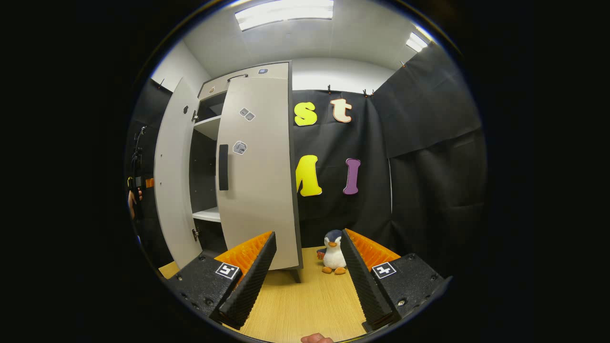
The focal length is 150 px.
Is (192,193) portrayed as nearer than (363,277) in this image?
No

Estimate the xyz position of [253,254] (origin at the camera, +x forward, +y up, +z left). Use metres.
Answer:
(0.102, -0.069, 0.044)

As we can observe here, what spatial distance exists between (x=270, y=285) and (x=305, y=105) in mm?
1385

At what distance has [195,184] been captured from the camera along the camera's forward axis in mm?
543

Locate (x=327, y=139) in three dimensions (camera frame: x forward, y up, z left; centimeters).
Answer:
(111.5, 39.7, -18.0)

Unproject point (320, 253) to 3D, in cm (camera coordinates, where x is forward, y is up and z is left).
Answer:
(58.6, -36.6, -7.2)

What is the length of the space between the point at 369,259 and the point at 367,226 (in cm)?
119.4

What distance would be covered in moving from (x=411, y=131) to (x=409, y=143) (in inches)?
4.51

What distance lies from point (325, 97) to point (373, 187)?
1.050 m

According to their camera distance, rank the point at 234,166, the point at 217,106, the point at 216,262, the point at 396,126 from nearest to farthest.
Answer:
the point at 216,262 → the point at 234,166 → the point at 217,106 → the point at 396,126

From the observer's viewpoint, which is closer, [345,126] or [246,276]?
[246,276]

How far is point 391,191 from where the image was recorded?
1117 millimetres

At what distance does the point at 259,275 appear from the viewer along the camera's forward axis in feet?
0.280

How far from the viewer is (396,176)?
1.051m

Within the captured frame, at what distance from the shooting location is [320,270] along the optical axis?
1.697 ft

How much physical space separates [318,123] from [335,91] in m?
0.525

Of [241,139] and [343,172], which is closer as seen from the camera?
[241,139]

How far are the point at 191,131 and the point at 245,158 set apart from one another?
415mm

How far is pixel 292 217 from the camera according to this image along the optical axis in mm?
444

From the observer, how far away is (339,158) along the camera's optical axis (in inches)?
44.24

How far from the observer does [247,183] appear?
425mm

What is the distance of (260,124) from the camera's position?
43.3cm

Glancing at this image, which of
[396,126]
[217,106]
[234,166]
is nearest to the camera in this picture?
[234,166]
